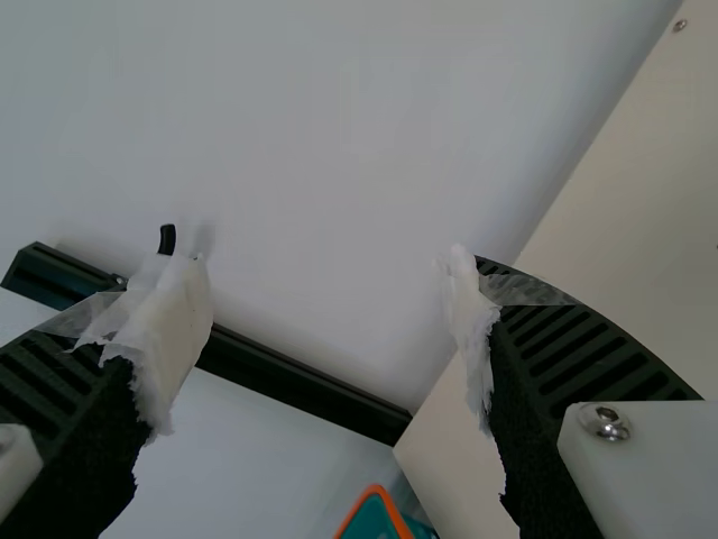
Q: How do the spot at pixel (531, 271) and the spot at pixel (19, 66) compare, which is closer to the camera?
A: spot at pixel (19, 66)
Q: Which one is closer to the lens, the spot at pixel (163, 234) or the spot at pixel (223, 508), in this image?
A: spot at pixel (163, 234)
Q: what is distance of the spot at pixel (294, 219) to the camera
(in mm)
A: 511
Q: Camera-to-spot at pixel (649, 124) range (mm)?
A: 483
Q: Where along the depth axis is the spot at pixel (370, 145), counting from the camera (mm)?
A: 510
